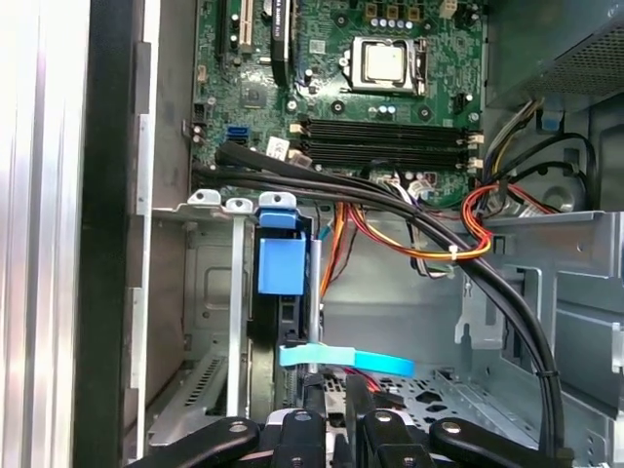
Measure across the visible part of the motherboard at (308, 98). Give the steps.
Real size ≈ 24.3 cm
Edge pixels: (194, 96), (479, 103)
Size in the image = √((479 - 194)² + (103 - 96)²) = 285 px
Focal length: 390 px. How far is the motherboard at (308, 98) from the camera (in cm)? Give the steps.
Depth = focal length × real size / size in the image = 390 × 24.3 / 285 = 33.3 cm
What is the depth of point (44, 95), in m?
0.33
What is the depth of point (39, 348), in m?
0.33
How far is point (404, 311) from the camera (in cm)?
34.5
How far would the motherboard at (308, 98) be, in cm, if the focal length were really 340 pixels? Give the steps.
Depth = focal length × real size / size in the image = 340 × 24.3 / 285 = 29.0 cm
